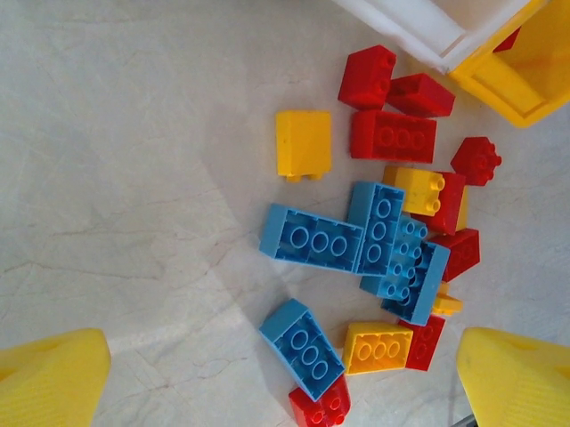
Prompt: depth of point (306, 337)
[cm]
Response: The camera is separated from point (306, 337) by 22.4 centimeters.

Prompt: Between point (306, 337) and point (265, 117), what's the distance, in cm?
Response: A string stretched from point (306, 337) to point (265, 117) would measure 14.0 centimeters.

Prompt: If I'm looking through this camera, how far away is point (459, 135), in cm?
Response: From the lens, point (459, 135) is about 30.8 centimeters away.

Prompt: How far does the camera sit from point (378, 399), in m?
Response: From where the picture was taken, point (378, 399) is about 0.306 meters away.

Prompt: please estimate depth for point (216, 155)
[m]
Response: The camera sees point (216, 155) at a depth of 0.200 meters.

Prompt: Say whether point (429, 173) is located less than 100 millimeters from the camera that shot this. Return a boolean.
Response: false

